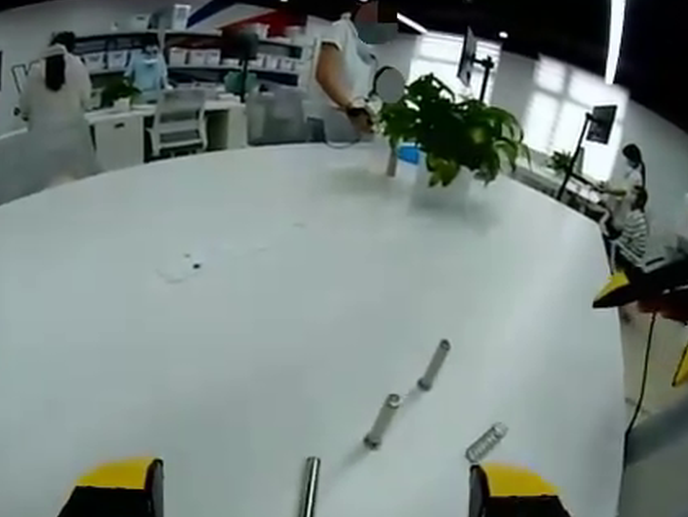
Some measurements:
**Of the white power strip at (x=188, y=265) and the potted plant at (x=451, y=131), which one is farther from the camera? Tell me briefly.**
The potted plant, by depth.

**Of point (x=41, y=169) and point (x=288, y=79), which one is farther from the camera? Tell me briefly.**
Point (x=288, y=79), by depth.

**Of point (x=569, y=113) and point (x=231, y=95), which one is farther from the camera? Tell me briefly.**
Point (x=569, y=113), by depth.

**Of point (x=141, y=329) and point (x=580, y=121), which one is farther from the camera? Tell me briefly.**
Point (x=580, y=121), by depth.

**camera to point (x=335, y=367) distance pls
A rough figure will do. Tell me briefly.**
It's about 319 mm away.

**What's the distance between the potted plant at (x=451, y=131) and the white power strip at (x=188, y=265)? A rough figure will do. Tell me briefly.**
Straight line: 620 mm.

**What is the distance between point (x=141, y=329) and point (x=580, y=121), measured point to point? A rough figure will do. Tell me briefly.**
I'd say 6066 mm.

